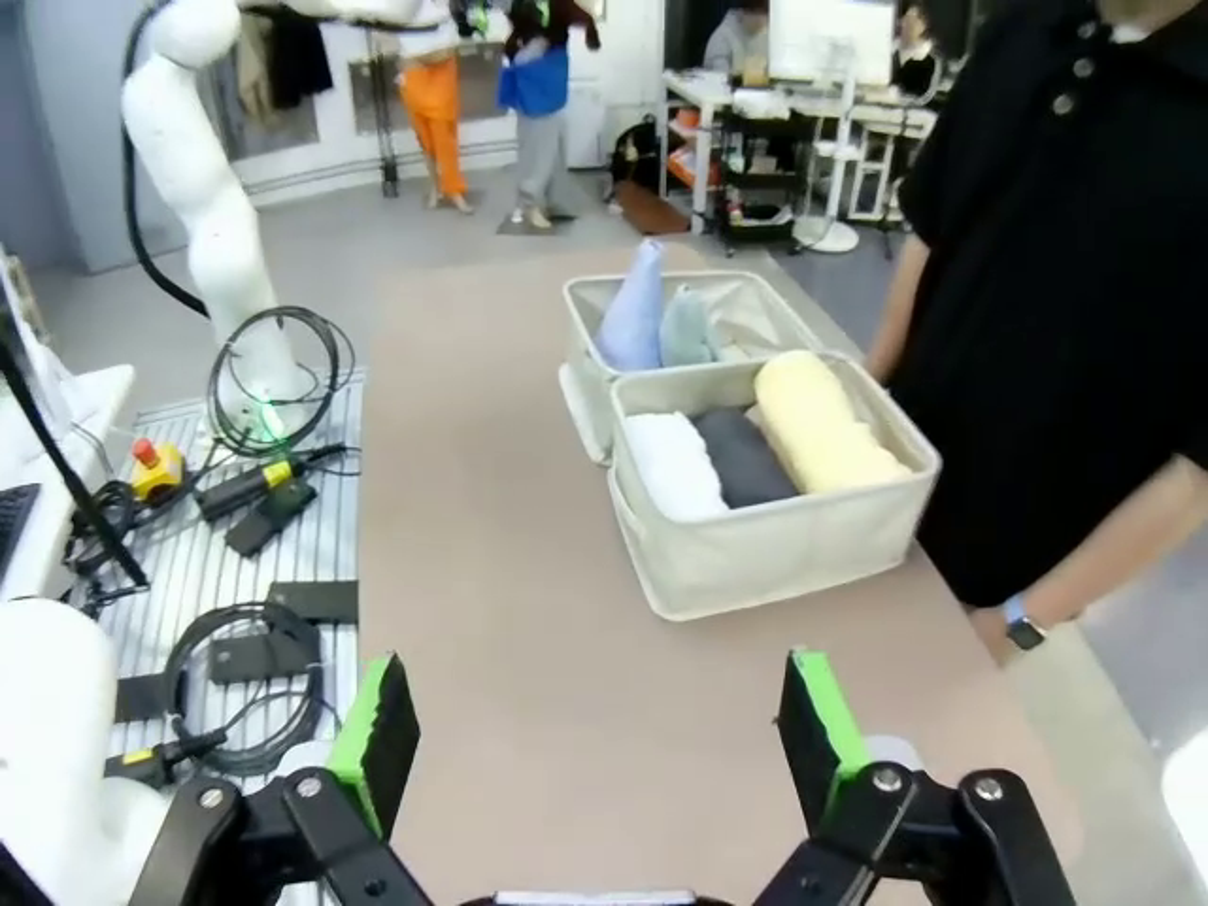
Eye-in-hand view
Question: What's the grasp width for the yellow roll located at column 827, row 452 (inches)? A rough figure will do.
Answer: Measured across, the yellow roll located at column 827, row 452 comes to 4 inches.

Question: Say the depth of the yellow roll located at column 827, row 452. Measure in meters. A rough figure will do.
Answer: From the lens, the yellow roll located at column 827, row 452 is about 0.64 meters away.

